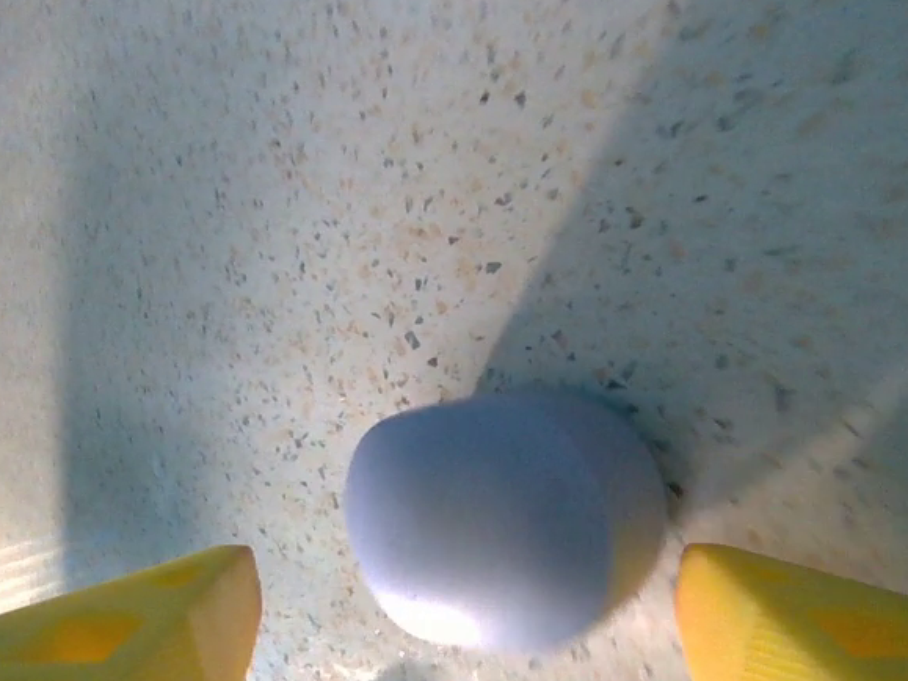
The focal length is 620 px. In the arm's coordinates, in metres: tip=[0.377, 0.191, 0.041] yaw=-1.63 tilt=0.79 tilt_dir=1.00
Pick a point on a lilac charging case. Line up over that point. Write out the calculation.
Lilac charging case: pixel (505, 518)
Spot straight below the gripper: (467, 578)
Gap right in the image ≈ 0.005 m
Gap up in the image ≈ 0.010 m
Image right, in the arm's axes = (cos(yaw), sin(yaw)) = (cos(-1.63), sin(-1.63)) = (-0.059, -0.998)
Image up, in the arm's axes = (-sin(yaw), cos(yaw)) = (0.998, -0.059)
Move = gap right * image right + gap up * image up = 0.005 * (-0.059, -0.998) + 0.010 * (0.998, -0.059) = (0.010, -0.006) m
New position = tip + move = (0.377, 0.191) + (0.010, -0.006) = (0.387, 0.185) m
Length of the move = sqrt(0.010^2 + (-0.006)^2) = 0.012 m
Lined up already (within 0.02 m)? 0.012 < 0.02, so yes
